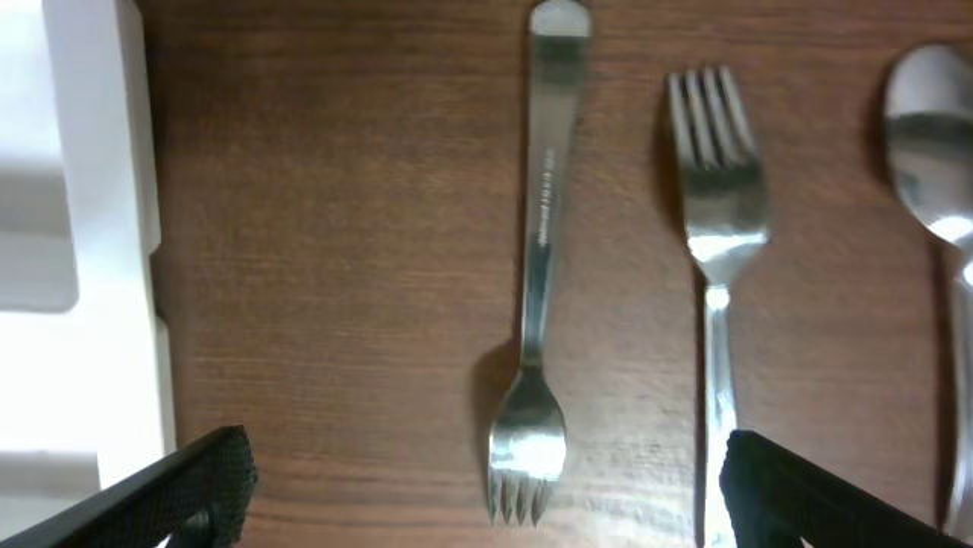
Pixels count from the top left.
**Question:** With respect to the gripper, is the shiny metal spoon at column 931, row 86 located on the left or on the right?
[A] left
[B] right
**Answer:** B

**Question:** I'm the arm. In my wrist camera, how far is the shiny metal spoon at column 931, row 86 above or below where I'm pointing?
[A] 0.06 m down
[B] 0.06 m up
**Answer:** B

**Question:** Measured only along the gripper's pointing direction, how far away from the fingertips is the shiny metal spoon at column 931, row 86?
[A] 0.10 m
[B] 0.07 m
**Answer:** A

